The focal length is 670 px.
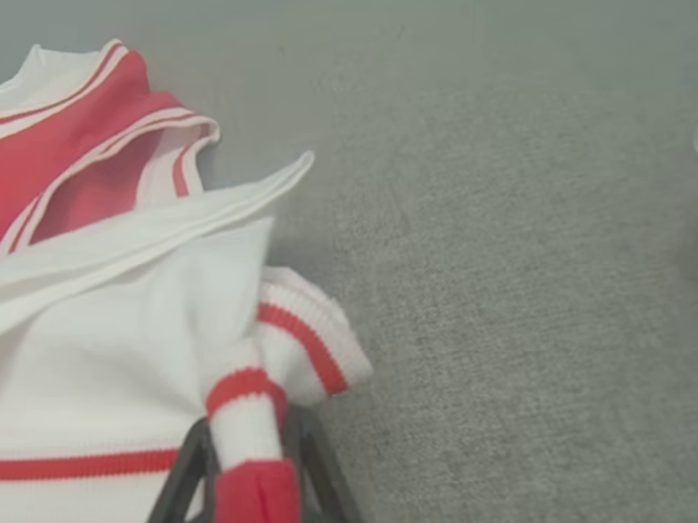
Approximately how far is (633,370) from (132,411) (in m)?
0.10

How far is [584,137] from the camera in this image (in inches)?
7.75

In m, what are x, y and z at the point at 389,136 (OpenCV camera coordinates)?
(0.012, -0.038, 0.213)

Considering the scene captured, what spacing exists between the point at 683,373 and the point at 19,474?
127 mm

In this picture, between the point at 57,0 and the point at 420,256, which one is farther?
the point at 57,0

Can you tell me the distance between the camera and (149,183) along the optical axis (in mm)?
199

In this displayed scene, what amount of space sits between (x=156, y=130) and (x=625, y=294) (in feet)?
0.50

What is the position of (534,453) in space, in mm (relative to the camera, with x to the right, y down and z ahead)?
(34, 36, 129)

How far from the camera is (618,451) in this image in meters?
0.13

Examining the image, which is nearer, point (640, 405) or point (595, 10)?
point (640, 405)

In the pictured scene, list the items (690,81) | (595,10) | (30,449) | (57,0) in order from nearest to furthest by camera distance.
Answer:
(30,449) → (690,81) → (595,10) → (57,0)

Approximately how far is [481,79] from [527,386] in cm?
12.5

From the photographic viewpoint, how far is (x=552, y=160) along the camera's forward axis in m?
0.19

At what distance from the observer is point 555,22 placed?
0.26m

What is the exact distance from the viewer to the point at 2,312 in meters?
0.12

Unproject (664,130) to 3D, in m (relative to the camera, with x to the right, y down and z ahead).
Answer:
(0.083, -0.034, 0.194)

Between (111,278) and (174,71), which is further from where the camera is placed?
(174,71)

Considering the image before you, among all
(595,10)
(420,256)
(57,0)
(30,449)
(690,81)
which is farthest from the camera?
(57,0)

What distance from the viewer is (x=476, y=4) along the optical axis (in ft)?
0.92

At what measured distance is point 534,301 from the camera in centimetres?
15.5

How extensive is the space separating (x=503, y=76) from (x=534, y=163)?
0.05 m

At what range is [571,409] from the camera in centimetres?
13.5
